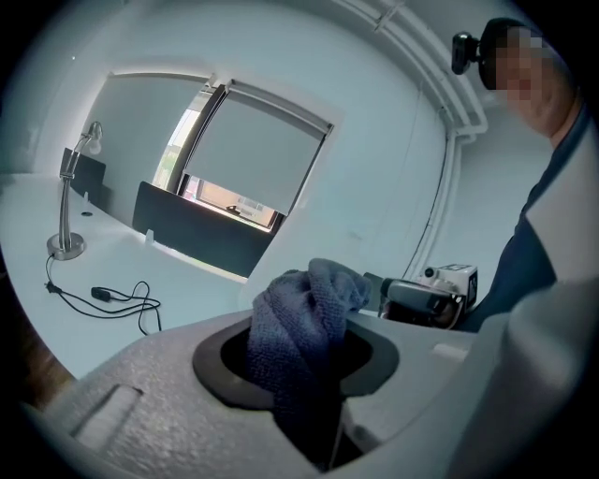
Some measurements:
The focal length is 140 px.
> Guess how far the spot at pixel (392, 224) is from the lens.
868 millimeters
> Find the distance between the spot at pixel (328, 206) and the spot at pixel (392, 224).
516 millimeters
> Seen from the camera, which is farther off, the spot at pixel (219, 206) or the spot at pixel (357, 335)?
the spot at pixel (219, 206)
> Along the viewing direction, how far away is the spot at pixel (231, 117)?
661 millimeters
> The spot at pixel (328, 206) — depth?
727 millimeters
